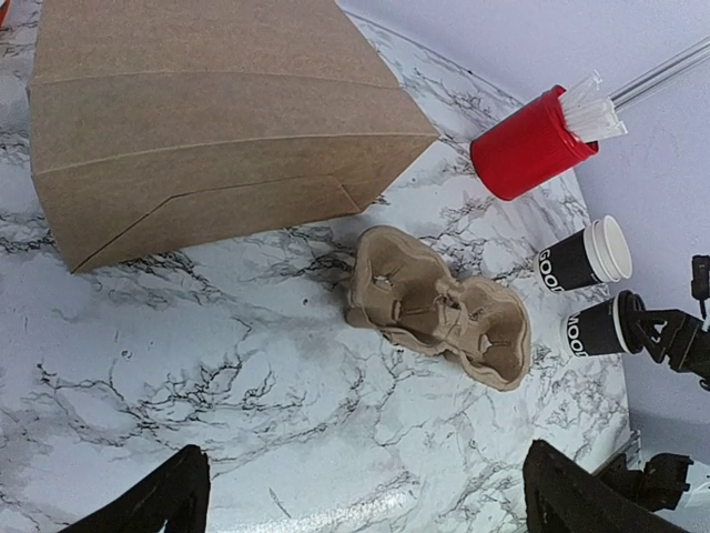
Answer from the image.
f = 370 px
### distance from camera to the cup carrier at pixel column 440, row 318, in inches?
Approximately 12.4 inches.

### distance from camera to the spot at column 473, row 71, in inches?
Approximately 24.8 inches.

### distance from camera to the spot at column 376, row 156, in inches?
Approximately 10.0 inches.

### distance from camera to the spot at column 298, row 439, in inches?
Approximately 10.3 inches.

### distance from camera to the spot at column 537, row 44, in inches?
Approximately 21.8 inches.

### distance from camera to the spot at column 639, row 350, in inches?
Approximately 15.5 inches.

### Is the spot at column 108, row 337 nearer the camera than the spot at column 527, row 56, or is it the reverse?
The spot at column 108, row 337, by the look of it.

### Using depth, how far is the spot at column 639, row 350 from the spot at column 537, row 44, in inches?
The distance is about 21.7 inches.

